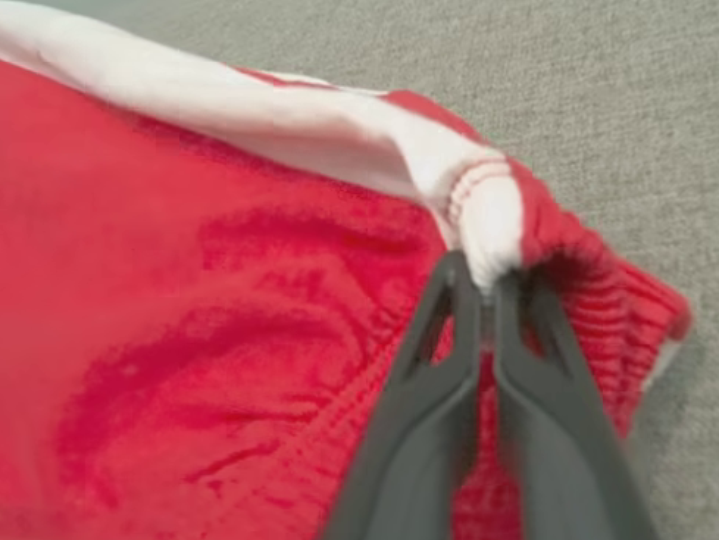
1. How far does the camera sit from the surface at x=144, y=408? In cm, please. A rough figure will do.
Depth: 15 cm.
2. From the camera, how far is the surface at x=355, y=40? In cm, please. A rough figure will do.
I'd estimate 21 cm.
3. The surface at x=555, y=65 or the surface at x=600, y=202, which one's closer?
The surface at x=600, y=202 is the nearer one.
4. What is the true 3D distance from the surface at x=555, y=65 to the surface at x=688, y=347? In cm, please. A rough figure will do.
Straight line: 8 cm.
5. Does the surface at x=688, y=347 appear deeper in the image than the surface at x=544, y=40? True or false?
False.
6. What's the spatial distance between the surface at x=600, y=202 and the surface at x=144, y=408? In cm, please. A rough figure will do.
Around 10 cm.
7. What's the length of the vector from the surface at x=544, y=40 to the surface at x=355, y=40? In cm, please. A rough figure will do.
About 6 cm.
